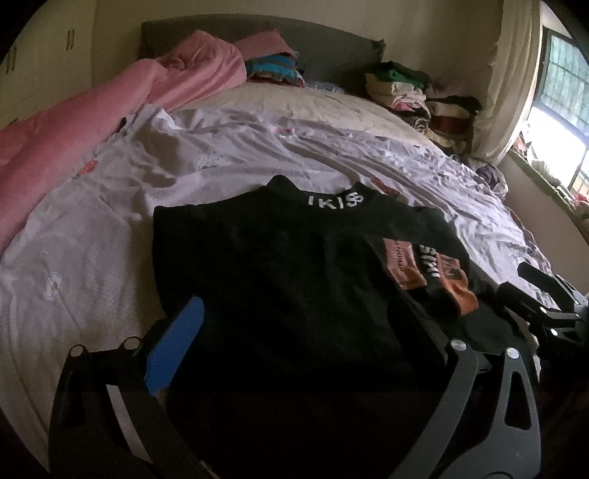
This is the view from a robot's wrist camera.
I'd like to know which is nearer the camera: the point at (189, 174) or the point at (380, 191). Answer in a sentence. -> Of the point at (189, 174) and the point at (380, 191), the camera is closer to the point at (189, 174).
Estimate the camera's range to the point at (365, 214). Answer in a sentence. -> The camera sees the point at (365, 214) at a depth of 11.1 inches.
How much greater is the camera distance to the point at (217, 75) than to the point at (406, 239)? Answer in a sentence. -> Behind the point at (406, 239), at a greater camera distance, sits the point at (217, 75), by 21.5 inches.
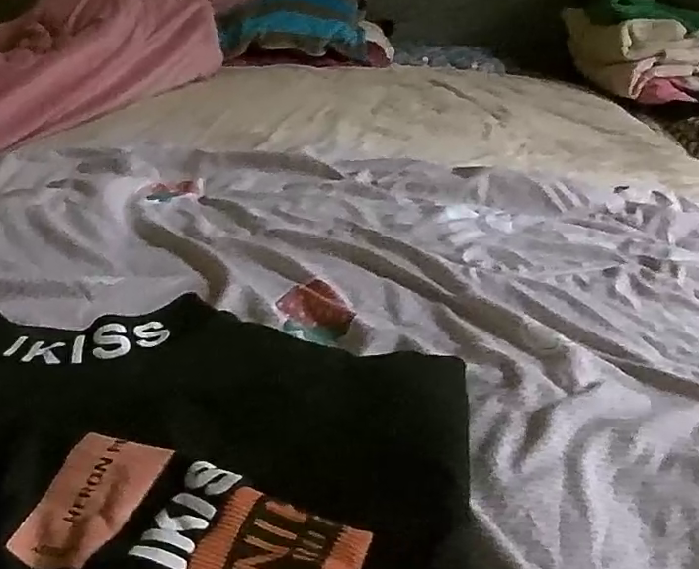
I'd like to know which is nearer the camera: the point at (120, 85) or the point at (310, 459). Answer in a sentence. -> Of the point at (120, 85) and the point at (310, 459), the camera is closer to the point at (310, 459).
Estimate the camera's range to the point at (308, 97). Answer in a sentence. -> The camera sees the point at (308, 97) at a depth of 44.5 inches.
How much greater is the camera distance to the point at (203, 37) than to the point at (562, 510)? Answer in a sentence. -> Behind the point at (562, 510), at a greater camera distance, sits the point at (203, 37), by 43.5 inches.
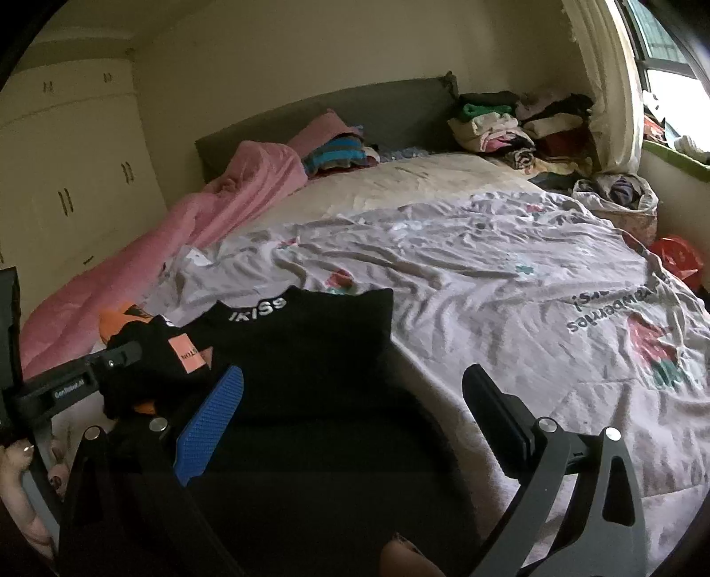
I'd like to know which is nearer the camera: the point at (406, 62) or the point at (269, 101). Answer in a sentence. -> Of the point at (406, 62) and the point at (269, 101), the camera is closer to the point at (406, 62).
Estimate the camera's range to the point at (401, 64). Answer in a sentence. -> The camera sees the point at (401, 64) at a depth of 62.1 inches.
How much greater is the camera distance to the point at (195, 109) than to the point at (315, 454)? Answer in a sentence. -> Behind the point at (315, 454), at a greater camera distance, sits the point at (195, 109), by 63.4 inches.
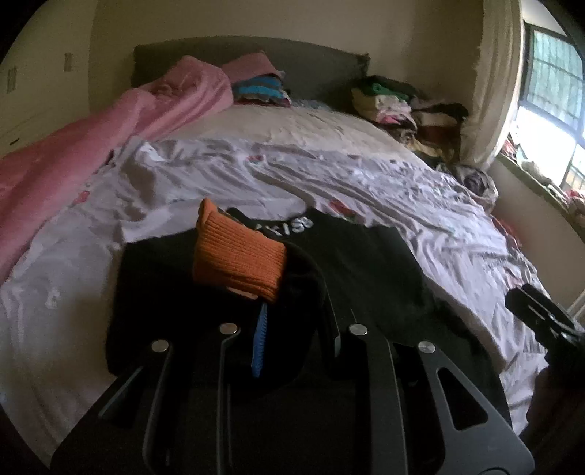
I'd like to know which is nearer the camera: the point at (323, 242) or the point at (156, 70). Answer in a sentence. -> Of the point at (323, 242) and the point at (156, 70), the camera is closer to the point at (323, 242).
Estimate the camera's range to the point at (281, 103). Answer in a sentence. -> The camera sees the point at (281, 103) at a depth of 56.1 inches.
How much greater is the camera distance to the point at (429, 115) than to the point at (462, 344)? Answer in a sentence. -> Behind the point at (462, 344), at a greater camera distance, sits the point at (429, 115), by 46.7 inches.
